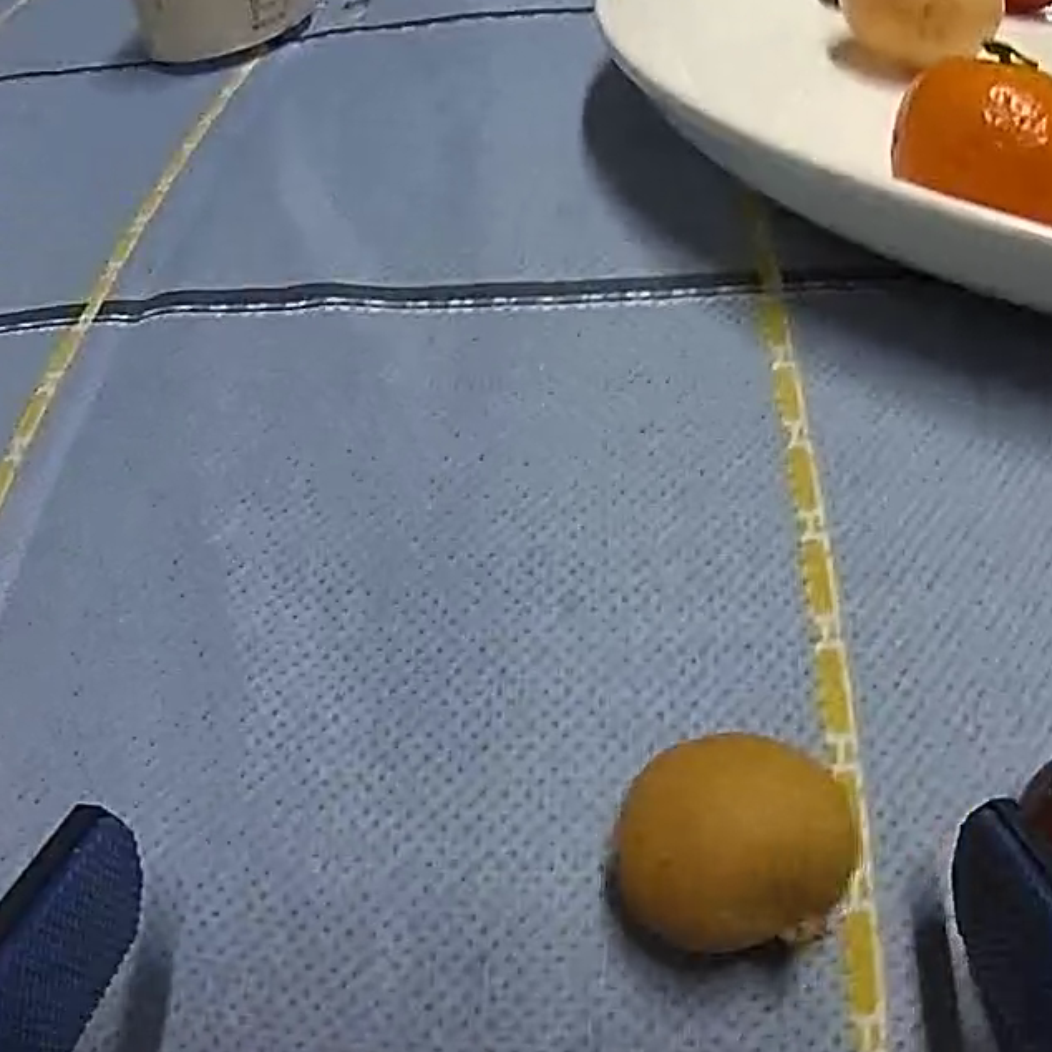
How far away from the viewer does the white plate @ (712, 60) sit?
25.6 cm
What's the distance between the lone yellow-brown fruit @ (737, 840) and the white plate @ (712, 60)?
22.0 cm
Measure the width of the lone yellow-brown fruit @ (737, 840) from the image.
3.0 cm
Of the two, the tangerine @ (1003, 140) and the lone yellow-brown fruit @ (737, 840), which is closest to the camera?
the lone yellow-brown fruit
